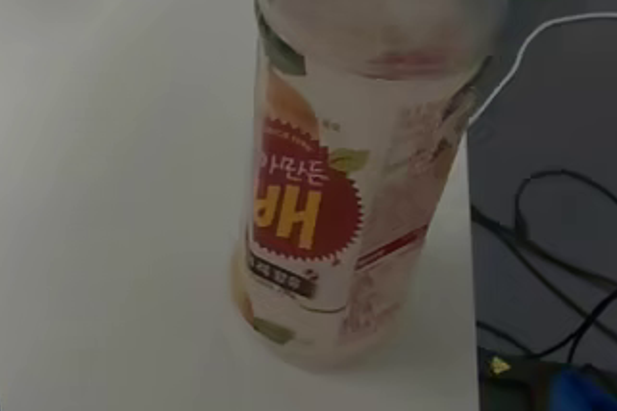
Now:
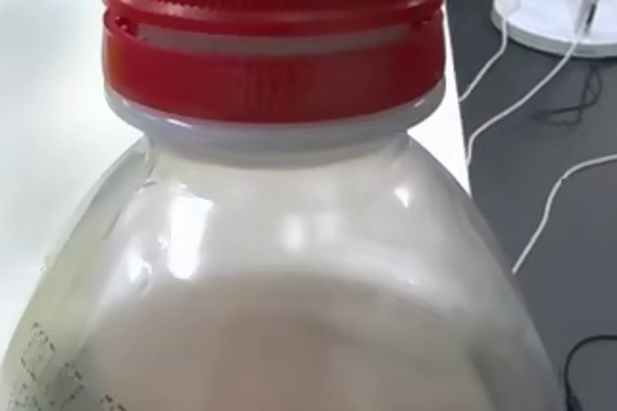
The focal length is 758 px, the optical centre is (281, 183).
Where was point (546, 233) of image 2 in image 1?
[514, 79]
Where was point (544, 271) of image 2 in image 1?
[508, 112]
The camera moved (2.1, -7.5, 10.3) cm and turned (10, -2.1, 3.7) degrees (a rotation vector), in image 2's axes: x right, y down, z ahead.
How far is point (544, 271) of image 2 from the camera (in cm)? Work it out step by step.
Match in image 1: (508, 112)
Lens distortion: small
With the camera's turn undone = (508, 112) rotated by (-10, 2.1, -3.7) degrees = (537, 229)
Parallax in y = 229 - 271 = -42 px
Pixels from centre = 229 - 183 = 46 px
Depth = (focal length · move down - pixels from centre · move ahead) / parallax = (758 · (-7.5) - 46 · 10.3) / (-42) = (-5685 - 473.8) / (-42) = -6158.8 / (-42) = 146.6 cm
